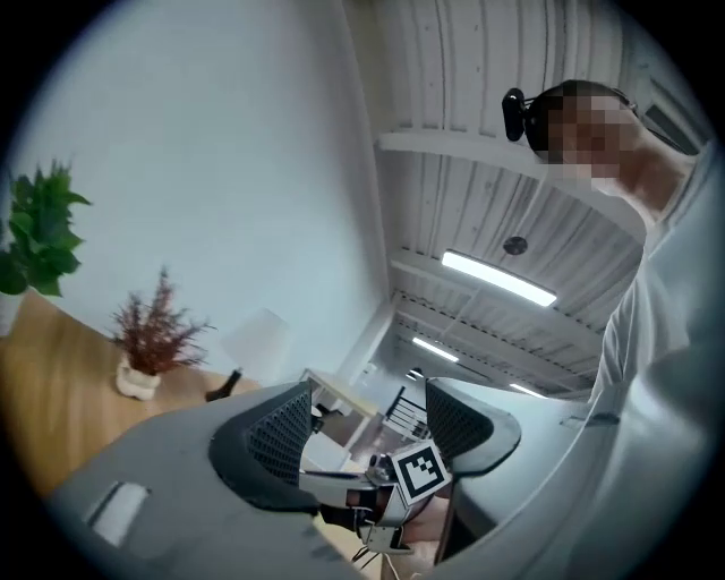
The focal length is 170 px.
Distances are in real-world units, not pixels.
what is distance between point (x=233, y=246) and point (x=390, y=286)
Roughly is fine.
Roughly 2.6 m.
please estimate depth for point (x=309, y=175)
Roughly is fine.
Roughly 1.1 m.
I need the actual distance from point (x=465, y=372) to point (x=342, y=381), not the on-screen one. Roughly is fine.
Roughly 3.8 m.
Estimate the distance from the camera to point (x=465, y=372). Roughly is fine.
Roughly 4.3 m.
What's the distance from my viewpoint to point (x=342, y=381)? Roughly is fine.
Roughly 2.6 m.
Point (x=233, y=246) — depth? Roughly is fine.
Roughly 0.9 m.
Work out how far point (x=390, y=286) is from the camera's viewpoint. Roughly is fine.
Roughly 3.1 m.
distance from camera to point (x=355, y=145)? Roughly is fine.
Roughly 1.3 m.
